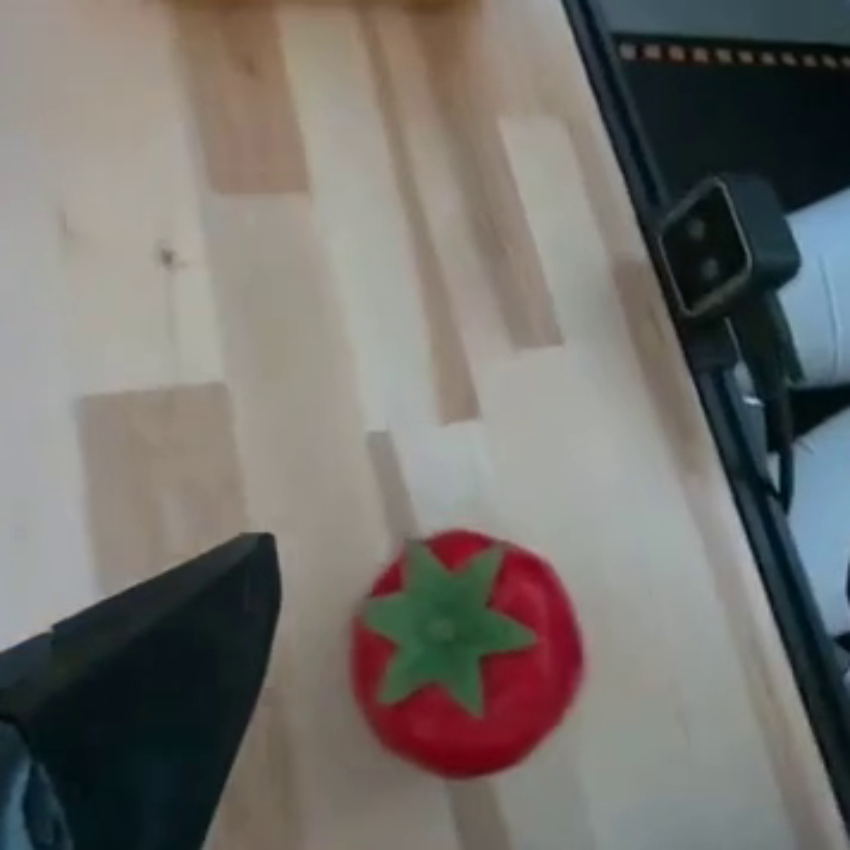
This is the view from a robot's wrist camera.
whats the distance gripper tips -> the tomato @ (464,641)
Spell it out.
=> Ten centimetres.
